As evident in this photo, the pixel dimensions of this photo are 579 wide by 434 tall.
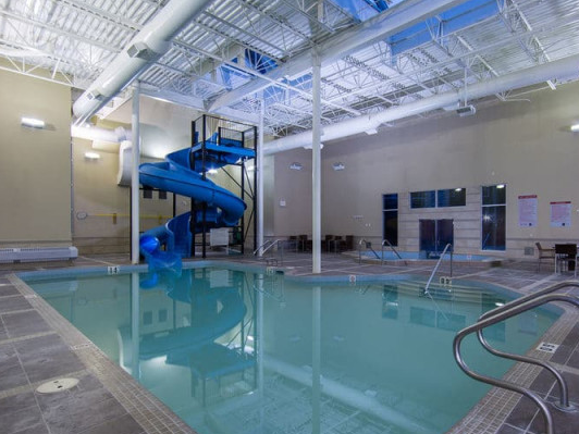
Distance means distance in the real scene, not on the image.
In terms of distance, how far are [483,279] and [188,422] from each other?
625 centimetres

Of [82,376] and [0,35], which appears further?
[0,35]

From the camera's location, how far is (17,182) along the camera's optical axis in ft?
33.3

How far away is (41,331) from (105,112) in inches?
417

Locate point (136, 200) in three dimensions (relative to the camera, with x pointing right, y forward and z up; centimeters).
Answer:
(-398, 997, 42)

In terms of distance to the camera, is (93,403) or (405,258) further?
(405,258)

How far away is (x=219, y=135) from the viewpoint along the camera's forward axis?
37.2 ft

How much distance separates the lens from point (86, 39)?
8057 millimetres

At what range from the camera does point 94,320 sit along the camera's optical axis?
4.97 m

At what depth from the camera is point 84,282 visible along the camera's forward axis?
8.07 metres

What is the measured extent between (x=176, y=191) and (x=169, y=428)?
923 centimetres

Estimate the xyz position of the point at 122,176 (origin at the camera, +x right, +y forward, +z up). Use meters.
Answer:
(-5.34, 12.32, 1.29)

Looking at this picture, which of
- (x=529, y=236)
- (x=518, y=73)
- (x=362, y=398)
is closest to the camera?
(x=362, y=398)

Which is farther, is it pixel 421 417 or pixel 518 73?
pixel 518 73

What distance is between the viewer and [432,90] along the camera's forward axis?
405 inches

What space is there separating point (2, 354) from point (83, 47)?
324 inches

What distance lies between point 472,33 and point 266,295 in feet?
22.9

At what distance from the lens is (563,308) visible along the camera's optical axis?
4249 millimetres

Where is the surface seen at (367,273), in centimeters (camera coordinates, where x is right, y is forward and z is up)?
(180, 778, -128)

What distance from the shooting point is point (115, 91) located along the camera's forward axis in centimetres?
847

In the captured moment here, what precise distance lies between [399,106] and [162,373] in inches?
356

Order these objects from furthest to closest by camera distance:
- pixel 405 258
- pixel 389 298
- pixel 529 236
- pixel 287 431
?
1. pixel 405 258
2. pixel 529 236
3. pixel 389 298
4. pixel 287 431

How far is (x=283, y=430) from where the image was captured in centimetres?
220
